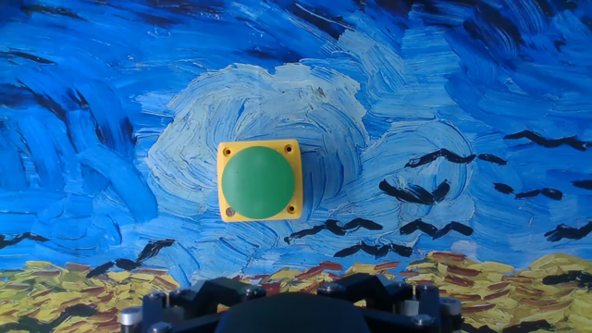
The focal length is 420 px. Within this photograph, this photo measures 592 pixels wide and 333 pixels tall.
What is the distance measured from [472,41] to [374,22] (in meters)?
0.10

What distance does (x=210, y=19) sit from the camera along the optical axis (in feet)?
1.39

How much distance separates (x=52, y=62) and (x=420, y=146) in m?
0.38

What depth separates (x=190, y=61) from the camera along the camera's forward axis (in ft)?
1.39

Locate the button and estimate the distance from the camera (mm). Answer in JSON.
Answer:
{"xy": [260, 180], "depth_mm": 338}

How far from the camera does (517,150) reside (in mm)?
430

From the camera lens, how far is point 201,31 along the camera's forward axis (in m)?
0.42

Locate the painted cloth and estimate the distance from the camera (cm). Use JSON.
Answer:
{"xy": [443, 83], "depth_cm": 42.9}

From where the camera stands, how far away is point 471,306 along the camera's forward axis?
1.408ft

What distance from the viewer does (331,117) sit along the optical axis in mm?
427

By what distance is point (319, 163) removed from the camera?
42.7cm

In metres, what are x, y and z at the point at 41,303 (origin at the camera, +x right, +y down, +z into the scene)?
(-0.259, 0.142, 0.422)

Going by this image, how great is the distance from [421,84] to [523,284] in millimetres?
229

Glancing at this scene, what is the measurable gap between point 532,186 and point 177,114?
0.37 meters

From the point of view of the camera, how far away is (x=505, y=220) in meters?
0.43

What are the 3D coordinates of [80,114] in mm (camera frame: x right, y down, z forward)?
(-219, -48, 423)
